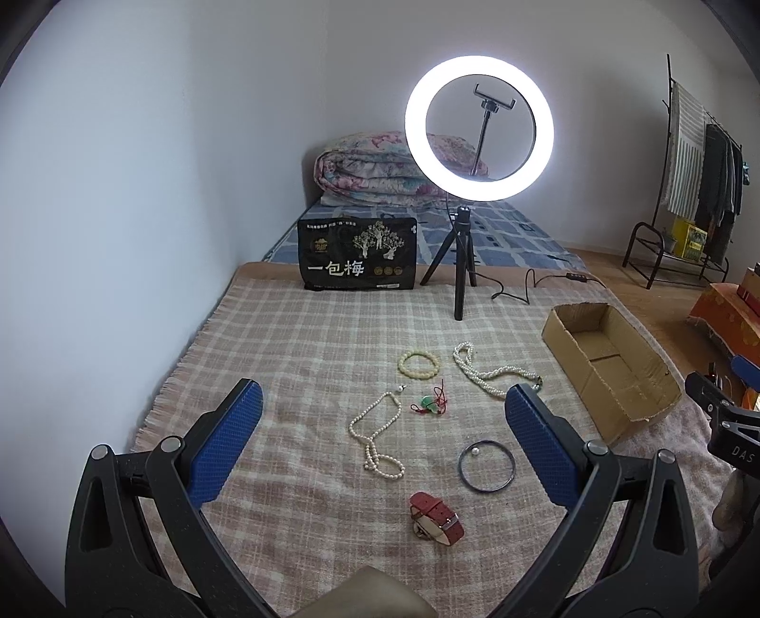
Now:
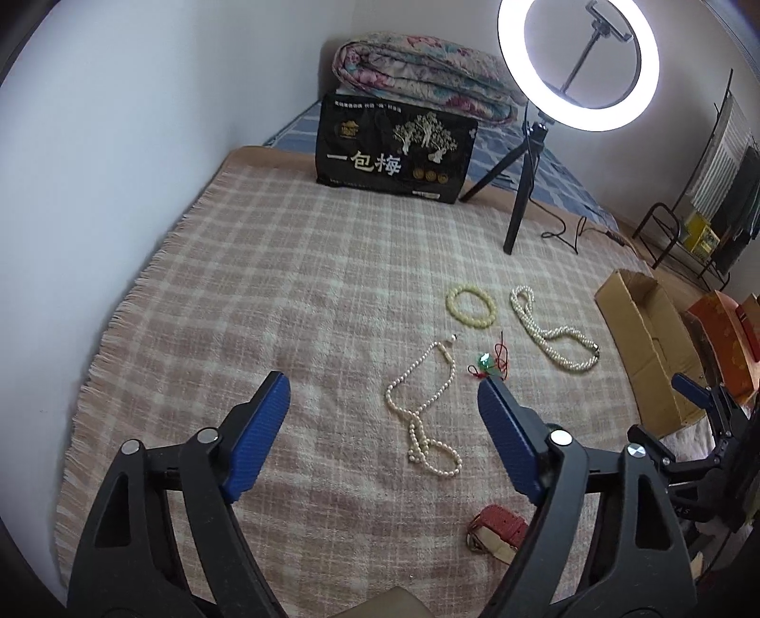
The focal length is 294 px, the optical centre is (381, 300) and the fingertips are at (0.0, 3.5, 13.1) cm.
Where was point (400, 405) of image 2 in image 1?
[359, 433]
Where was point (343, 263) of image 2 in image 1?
[322, 347]
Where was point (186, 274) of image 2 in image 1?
[214, 359]
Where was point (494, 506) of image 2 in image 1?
[421, 492]
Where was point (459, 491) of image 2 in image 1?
[403, 489]
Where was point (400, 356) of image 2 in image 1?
[360, 403]
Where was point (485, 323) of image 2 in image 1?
[429, 375]
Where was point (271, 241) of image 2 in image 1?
[273, 336]
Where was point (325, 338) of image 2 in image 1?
[309, 395]
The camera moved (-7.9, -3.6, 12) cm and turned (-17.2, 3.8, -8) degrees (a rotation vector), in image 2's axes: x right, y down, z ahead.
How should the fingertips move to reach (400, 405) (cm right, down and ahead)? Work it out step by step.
Match in image 1: (359, 433)
Lens distortion: too large to triangulate
Estimated depth ≈ 23.0 cm
Right of the camera ≈ 1.6 cm
Down from the camera ≈ 8.6 cm
Offset = (right, down, depth) − fingertips = (1.6, 8.6, 23.0) − (0.0, 3.5, 13.1) = (1.6, 5.1, 9.9) cm
Between the fingers? no
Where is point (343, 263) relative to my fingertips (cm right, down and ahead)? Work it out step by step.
Match in image 1: (322, 347)
Lens distortion: small
Without the rotation = (322, 347) rotated by (17.2, -3.8, 8) degrees = (301, 248)
Shift in x = 301 − 343 = -42 px
Pixels from centre = 301 − 381 = -80 px
Depth = (focal length × move right − pixels from centre × move ahead) / shift = (294 × (-7.9) − (-80) × 12) / (-42) = (-2322.6 − (-960)) / (-42) = -1362.6 / (-42) = 32.4 cm
Right of the camera = (x − centre x) × depth / focal length = (343 − 381) × 32.4 / 294 = -4.2 cm
Down from the camera = (y − centre y) × depth / focal length = (263 − 300) × 32.4 / 294 = -4.1 cm
Offset = (right, down, depth) − fingertips = (-4.2, -4.1, 32.4) − (0.0, 3.5, 13.1) = (-4.2, -7.6, 19.3) cm
Between the fingers? no
